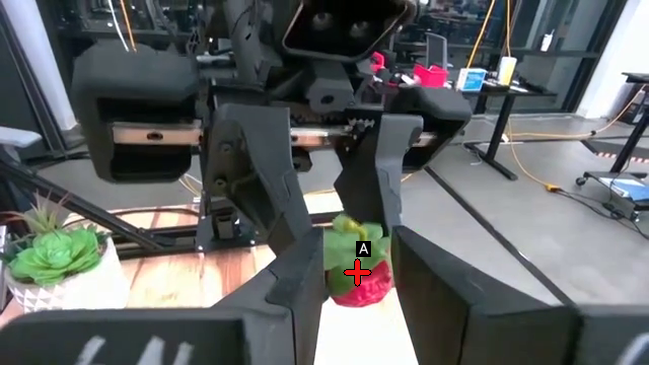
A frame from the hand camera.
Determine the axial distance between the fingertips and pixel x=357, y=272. 18 mm.
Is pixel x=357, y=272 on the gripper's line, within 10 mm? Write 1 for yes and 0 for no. 0
